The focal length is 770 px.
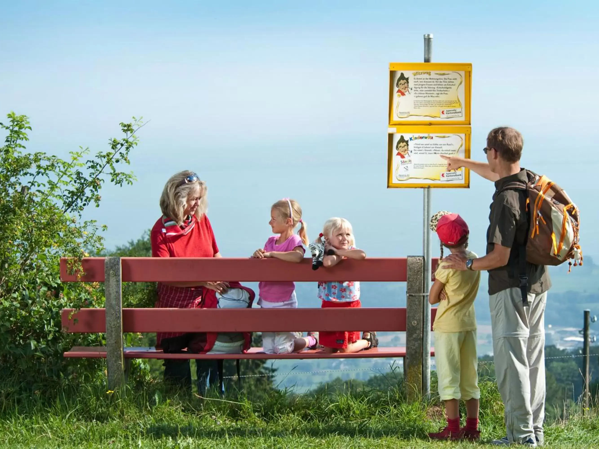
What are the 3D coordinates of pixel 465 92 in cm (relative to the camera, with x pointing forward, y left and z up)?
(653, -140, 112)

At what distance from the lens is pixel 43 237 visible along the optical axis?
6.51 metres

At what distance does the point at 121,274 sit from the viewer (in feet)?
20.6

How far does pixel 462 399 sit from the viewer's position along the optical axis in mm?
5825

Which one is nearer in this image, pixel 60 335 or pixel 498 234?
pixel 498 234

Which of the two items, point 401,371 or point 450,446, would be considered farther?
point 401,371

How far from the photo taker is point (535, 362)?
5.57 metres

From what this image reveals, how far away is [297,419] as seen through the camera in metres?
6.06

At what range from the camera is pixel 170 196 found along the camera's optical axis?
6.47 m

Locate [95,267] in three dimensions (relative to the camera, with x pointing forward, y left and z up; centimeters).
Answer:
(637, 169, -36)

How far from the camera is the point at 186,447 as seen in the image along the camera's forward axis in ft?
17.3

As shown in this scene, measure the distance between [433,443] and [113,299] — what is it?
2.77 m

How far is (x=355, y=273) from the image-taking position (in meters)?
6.26

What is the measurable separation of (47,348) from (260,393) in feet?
6.17

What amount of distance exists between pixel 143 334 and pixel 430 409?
2007 centimetres

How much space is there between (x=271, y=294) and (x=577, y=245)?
245 centimetres

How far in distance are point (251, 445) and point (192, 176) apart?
2363 mm

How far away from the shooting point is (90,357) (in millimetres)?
6437

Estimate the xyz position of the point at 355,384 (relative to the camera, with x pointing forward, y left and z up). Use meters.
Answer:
(6.49, -0.47, -1.34)

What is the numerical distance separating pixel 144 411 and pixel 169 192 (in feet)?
5.89

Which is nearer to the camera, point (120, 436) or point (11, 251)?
point (120, 436)
